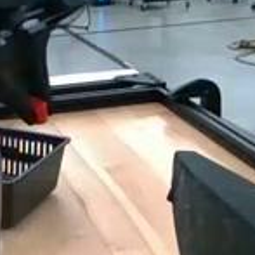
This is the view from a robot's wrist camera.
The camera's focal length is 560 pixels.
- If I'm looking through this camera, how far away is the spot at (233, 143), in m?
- 0.663 m
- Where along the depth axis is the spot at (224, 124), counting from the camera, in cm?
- 71.4 cm
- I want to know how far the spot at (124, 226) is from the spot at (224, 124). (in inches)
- 10.0 in
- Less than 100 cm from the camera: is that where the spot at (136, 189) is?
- Yes
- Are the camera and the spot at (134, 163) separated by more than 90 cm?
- No
